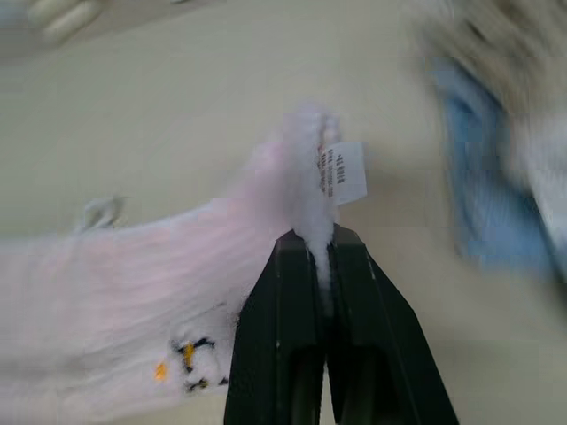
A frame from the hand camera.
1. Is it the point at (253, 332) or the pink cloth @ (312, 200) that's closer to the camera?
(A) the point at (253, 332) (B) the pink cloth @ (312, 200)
(A)
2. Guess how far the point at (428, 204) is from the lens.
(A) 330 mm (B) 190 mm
(B)
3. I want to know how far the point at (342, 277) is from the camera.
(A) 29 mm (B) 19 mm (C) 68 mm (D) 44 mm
(C)
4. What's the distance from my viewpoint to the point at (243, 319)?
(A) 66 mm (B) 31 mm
(A)
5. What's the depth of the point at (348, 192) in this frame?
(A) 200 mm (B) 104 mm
(B)
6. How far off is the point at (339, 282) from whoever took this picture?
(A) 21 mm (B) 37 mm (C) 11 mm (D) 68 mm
(D)
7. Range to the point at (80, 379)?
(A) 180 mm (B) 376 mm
(A)
